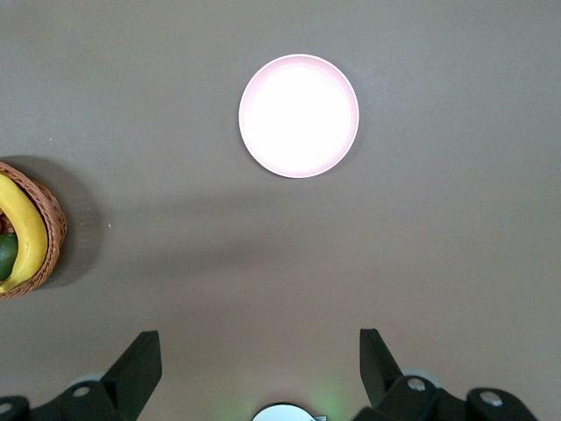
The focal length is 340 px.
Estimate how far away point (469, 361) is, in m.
0.669
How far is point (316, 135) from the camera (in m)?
0.570
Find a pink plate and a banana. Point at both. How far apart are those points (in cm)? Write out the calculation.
Pink plate: pixel (299, 105), depth ≈ 56.1 cm
Banana: pixel (16, 205), depth ≈ 53.7 cm
Gap across the image ≈ 48.3 cm
Depth gap = 56.1 − 53.7 = 2.4 cm
Straight-line distance = √(gap across the image² + depth gap²) = √(48.3² + 2.4²) = 48.4 cm
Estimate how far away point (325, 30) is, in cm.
54.7
